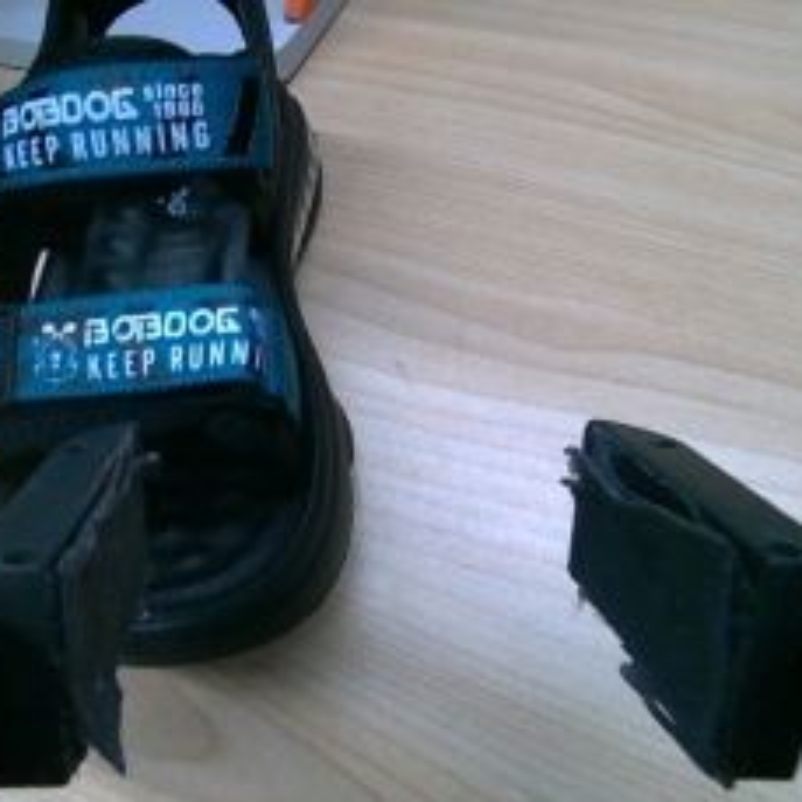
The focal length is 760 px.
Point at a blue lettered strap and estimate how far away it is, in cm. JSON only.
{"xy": [152, 117], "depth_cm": 13.6}
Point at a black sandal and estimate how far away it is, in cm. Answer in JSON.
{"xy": [145, 169], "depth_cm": 13.9}
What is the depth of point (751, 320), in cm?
19.8
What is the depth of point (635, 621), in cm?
8.8
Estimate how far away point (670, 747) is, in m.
0.146
